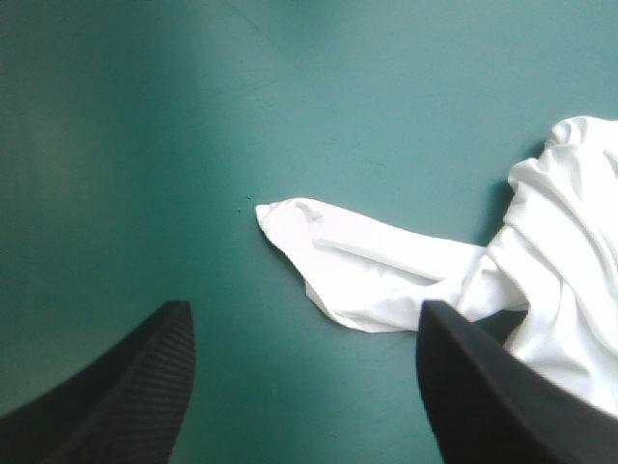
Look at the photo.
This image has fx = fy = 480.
Q: Suppose a fan blew on the bare teal-green desk cover near [155, 118] from the side that faces the centre of the picture. Which way would it get pushed, right or left?
A: left
Q: Turned upside down by a half turn, would the image show the bare teal-green desk cover near [155, 118] in its left half?
A: no
